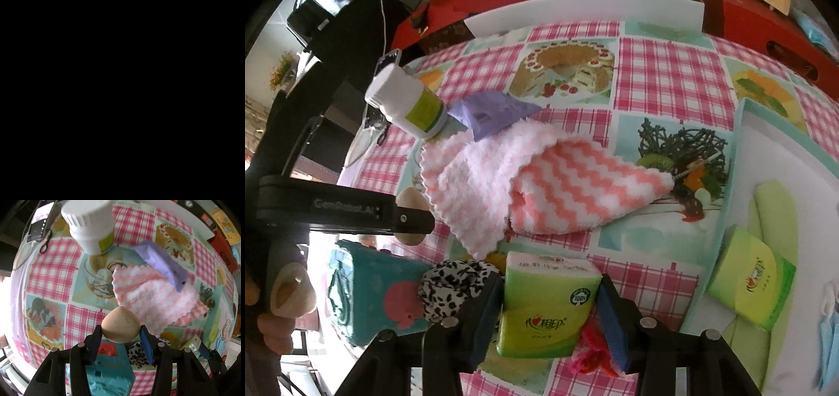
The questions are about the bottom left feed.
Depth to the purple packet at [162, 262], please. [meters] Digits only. 0.108
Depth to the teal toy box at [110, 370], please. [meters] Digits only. 0.076
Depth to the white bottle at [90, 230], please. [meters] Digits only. 0.069
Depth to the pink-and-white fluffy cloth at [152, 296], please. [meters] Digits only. 0.137
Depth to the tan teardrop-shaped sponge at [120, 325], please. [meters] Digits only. 0.101
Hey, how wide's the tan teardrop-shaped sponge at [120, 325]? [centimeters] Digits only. 4.6
